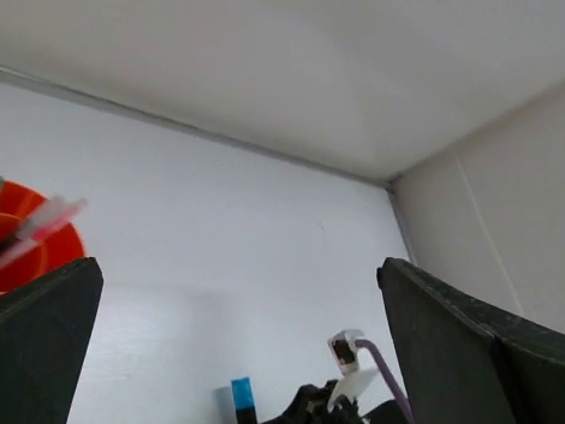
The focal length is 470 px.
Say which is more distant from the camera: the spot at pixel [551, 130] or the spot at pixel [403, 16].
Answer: The spot at pixel [551, 130].
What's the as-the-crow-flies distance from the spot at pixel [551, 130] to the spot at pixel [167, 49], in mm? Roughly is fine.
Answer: 705 millimeters.
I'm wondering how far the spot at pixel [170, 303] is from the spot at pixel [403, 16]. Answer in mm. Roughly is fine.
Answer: 456 millimeters.
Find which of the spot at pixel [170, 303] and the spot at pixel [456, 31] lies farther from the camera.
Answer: The spot at pixel [456, 31].
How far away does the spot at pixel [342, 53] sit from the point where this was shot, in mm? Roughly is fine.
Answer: 638 millimeters.
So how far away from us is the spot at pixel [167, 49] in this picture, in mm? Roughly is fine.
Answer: 564 millimeters.
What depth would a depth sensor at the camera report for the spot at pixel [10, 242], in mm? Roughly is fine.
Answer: 339 millimeters.
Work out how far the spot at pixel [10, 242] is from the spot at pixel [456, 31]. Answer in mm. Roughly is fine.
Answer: 599 millimeters.
